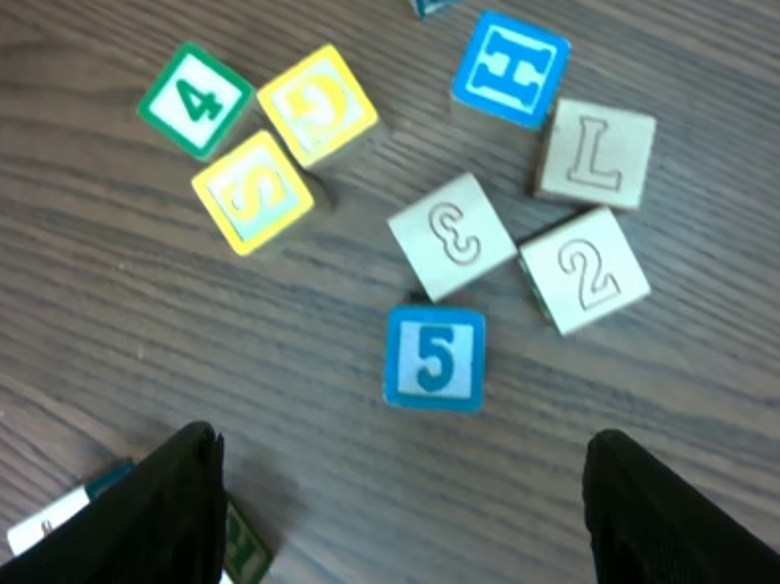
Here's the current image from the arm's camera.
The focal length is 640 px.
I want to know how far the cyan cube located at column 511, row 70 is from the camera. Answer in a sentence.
From where the picture was taken, the cyan cube located at column 511, row 70 is about 198 mm away.
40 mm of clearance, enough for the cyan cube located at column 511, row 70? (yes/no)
yes
